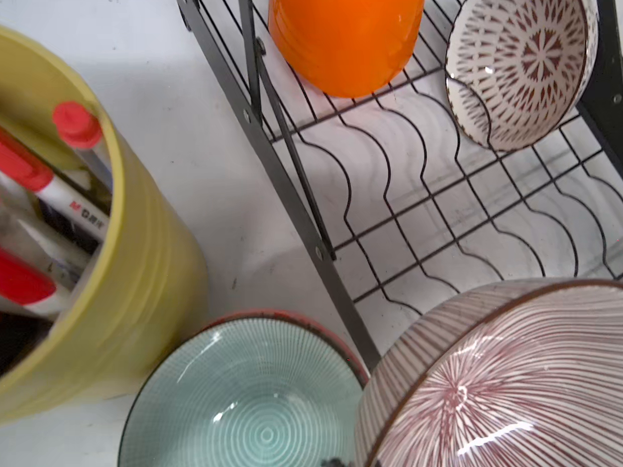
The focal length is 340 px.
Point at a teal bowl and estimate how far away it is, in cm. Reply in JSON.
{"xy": [244, 409], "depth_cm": 19.5}
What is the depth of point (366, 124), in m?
0.282
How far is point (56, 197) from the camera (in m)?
0.134
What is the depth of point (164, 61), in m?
0.276
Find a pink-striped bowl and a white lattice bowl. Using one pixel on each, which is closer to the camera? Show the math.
Pink-striped bowl: pixel (526, 409), depth: about 13.9 cm
White lattice bowl: pixel (522, 45), depth: about 26.0 cm
Compare the depths: 13.9 < 26.0
Answer: pink-striped bowl
